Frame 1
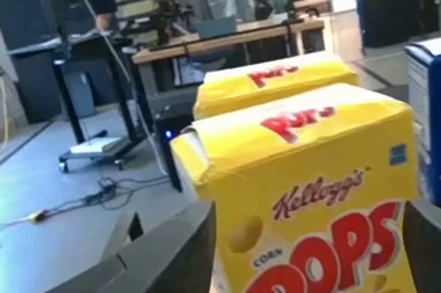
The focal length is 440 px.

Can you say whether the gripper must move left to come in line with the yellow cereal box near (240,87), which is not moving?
Yes.

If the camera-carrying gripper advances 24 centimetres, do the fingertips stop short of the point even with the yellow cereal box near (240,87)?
No.

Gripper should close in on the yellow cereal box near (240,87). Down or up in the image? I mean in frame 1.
up

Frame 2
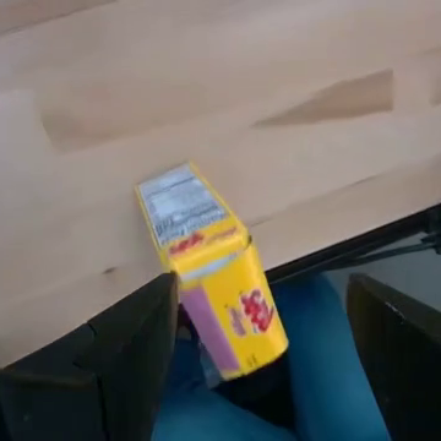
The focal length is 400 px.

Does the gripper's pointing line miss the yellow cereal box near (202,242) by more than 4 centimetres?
No.

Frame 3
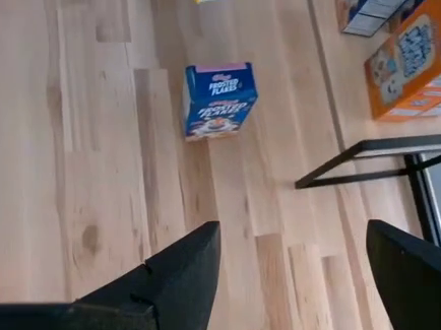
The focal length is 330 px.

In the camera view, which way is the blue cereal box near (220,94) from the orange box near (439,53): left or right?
left

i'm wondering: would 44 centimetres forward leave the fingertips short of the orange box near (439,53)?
No.

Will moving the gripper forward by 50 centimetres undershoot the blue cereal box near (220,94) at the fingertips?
No.

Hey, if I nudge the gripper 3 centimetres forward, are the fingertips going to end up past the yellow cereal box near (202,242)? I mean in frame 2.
No.

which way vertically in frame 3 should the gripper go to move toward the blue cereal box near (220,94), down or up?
up

